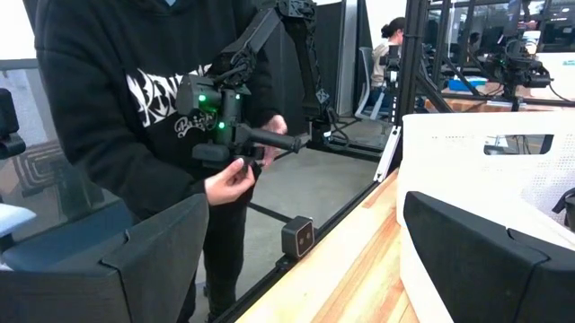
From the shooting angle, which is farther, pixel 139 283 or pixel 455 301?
pixel 455 301

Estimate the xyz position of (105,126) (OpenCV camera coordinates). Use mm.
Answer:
(-284, -56, 462)

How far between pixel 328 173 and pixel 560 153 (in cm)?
224.4

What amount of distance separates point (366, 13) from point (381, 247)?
9.916ft

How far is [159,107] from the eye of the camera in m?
0.502

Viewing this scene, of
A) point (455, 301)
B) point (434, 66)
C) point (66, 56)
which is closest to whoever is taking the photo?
point (455, 301)

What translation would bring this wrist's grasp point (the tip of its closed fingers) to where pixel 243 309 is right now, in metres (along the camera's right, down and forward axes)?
(-0.061, 0.164, 0.248)

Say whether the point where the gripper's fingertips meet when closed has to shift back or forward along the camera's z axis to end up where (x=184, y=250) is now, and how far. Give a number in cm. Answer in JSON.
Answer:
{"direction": "back", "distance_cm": 2.3}

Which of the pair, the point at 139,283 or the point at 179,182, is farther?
the point at 179,182

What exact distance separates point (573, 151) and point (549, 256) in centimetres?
38.9

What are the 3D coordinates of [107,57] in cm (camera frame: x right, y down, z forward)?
(-27.3, -15.9, 44.7)

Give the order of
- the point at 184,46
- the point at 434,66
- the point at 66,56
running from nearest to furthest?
the point at 66,56
the point at 184,46
the point at 434,66

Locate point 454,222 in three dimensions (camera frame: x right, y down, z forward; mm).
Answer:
(49, 18, 85)

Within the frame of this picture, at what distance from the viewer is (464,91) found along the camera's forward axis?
1699mm

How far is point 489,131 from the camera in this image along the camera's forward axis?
0.333m

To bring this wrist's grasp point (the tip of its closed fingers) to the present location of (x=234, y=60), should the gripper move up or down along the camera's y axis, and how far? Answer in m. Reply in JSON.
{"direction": "up", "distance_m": 0.169}

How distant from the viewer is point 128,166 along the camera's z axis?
0.472 meters

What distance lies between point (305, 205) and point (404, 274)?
1.707m

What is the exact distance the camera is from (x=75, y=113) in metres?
0.437

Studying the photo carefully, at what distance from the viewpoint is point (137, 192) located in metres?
0.475

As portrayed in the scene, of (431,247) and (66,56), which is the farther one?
(66,56)

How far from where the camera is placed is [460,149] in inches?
13.20

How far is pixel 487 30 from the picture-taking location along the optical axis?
2.841 meters

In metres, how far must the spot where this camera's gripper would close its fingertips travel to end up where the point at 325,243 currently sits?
0.385

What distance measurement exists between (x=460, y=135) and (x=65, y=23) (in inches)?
21.66

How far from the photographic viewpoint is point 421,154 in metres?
0.334

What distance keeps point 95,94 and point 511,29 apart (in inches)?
143.44
